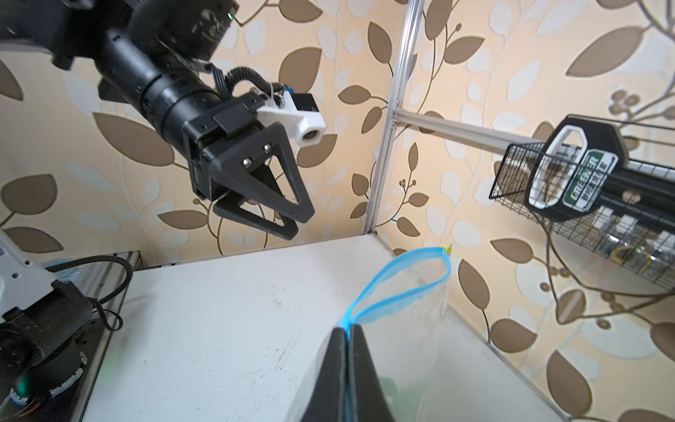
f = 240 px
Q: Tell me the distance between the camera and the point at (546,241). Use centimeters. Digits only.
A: 46.8
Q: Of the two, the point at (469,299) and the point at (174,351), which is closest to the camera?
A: point at (174,351)
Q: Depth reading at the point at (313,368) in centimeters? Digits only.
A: 43.1
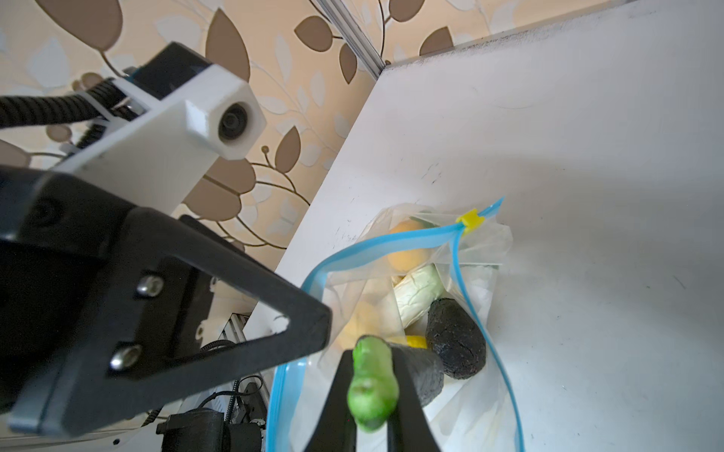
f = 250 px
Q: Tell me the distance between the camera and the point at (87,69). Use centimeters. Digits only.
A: 40.8
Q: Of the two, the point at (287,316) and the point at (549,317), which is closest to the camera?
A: point at (287,316)
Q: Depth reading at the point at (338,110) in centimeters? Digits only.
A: 69.9
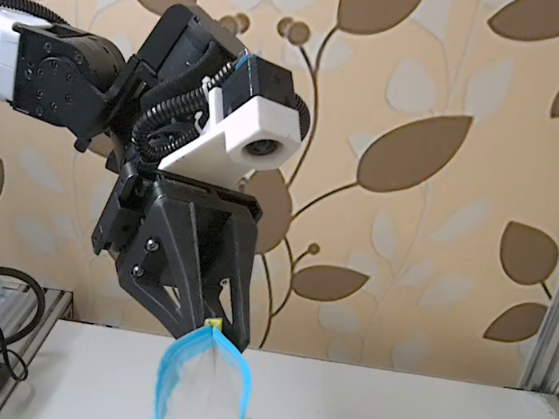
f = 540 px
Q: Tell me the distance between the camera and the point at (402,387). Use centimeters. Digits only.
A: 78.0
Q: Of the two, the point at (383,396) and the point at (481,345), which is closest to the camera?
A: point at (383,396)
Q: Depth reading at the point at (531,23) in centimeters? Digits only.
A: 75.6
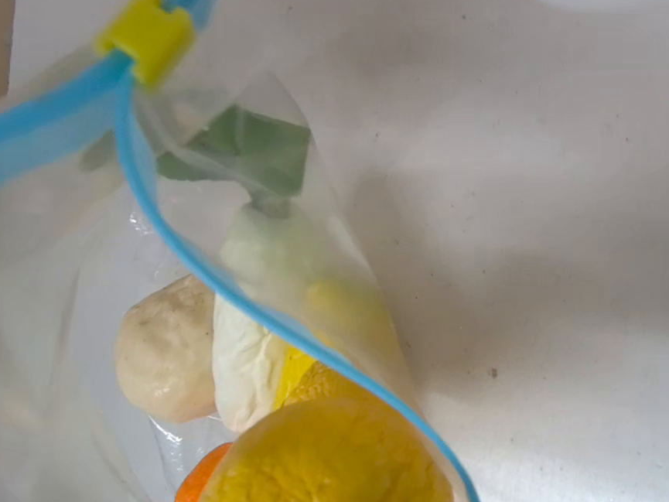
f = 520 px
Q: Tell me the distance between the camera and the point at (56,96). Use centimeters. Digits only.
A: 10.5
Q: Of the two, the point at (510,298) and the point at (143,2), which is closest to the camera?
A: point at (143,2)
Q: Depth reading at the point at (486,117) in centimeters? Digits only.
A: 22.8
